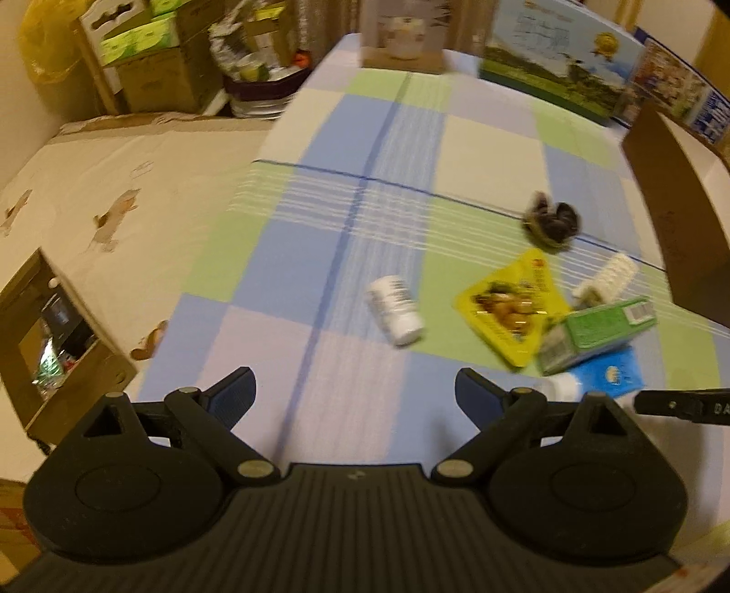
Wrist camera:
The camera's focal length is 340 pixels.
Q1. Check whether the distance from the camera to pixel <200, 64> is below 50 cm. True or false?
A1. false

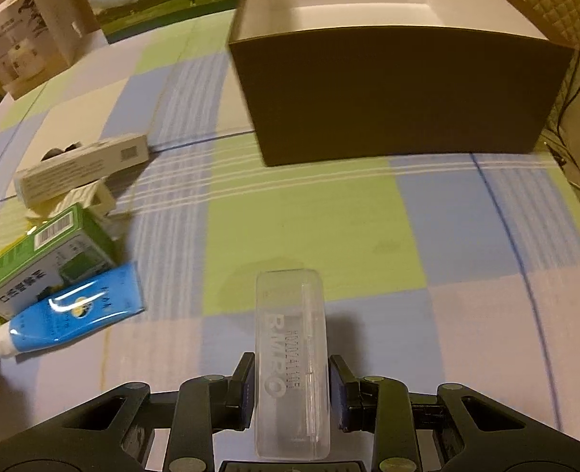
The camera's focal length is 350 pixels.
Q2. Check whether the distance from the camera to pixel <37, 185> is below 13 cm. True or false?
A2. false

